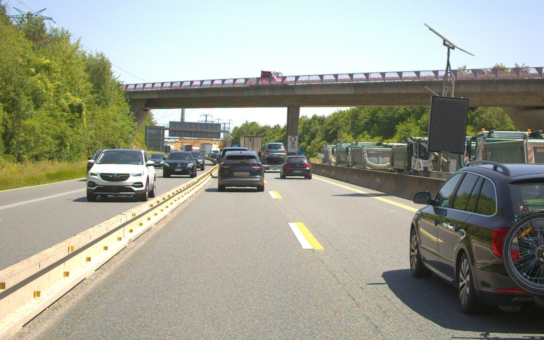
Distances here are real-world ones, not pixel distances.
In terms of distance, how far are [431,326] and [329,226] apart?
11707 millimetres

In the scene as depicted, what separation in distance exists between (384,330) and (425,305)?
1.45 m

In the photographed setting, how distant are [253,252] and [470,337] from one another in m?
7.05

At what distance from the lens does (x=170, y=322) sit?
8.88 m

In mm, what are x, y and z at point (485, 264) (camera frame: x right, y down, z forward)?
(1716, 759, 7982)

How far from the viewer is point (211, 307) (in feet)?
32.0

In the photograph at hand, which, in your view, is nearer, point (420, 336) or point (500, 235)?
point (500, 235)

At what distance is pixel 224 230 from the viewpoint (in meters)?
19.3

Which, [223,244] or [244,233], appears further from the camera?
[244,233]

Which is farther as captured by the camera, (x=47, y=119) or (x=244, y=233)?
(x=47, y=119)

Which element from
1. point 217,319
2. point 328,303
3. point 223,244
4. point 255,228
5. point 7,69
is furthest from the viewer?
point 7,69

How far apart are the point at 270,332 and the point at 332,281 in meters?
3.32

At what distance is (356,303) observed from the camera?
1015 cm

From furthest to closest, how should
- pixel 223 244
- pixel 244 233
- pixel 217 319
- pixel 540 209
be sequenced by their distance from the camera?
pixel 244 233 > pixel 223 244 > pixel 217 319 > pixel 540 209

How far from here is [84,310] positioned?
945cm

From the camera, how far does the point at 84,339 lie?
8.02m

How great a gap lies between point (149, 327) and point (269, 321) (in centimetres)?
111

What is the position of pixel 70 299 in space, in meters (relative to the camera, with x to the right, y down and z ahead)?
(-2.05, 1.31, 10.08)

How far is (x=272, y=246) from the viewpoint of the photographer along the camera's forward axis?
53.1ft

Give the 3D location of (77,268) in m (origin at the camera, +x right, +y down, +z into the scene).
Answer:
(-2.16, 1.08, 11.01)

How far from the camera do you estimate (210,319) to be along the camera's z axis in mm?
9097

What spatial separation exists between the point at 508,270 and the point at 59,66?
66763 mm

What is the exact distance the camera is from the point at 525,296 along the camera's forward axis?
789cm
